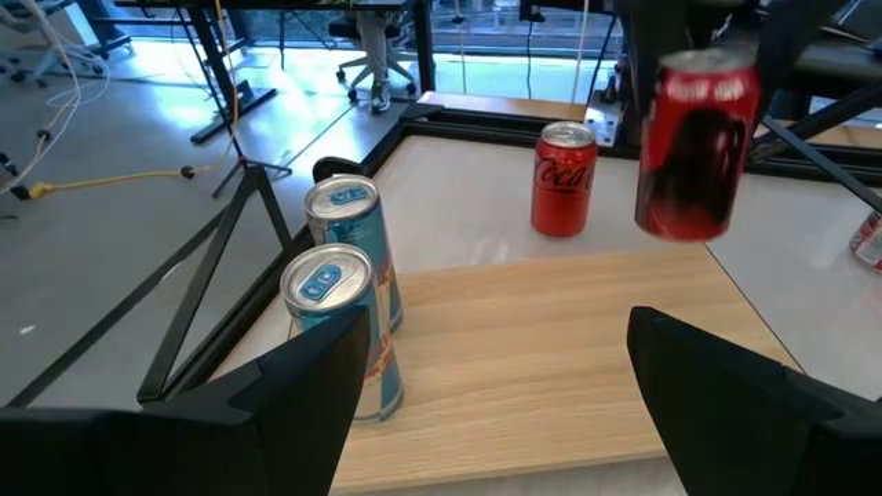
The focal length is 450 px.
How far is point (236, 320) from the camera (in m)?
0.439
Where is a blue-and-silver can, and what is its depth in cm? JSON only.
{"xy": [345, 208], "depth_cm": 29.7}
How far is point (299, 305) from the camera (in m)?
0.236
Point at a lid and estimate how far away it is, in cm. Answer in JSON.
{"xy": [325, 281], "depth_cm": 24.6}
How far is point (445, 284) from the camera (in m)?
0.417
